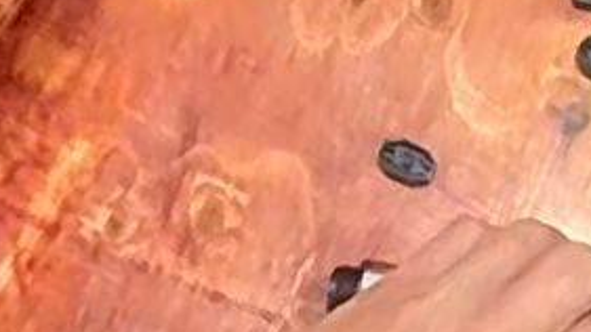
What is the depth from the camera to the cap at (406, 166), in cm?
45.1
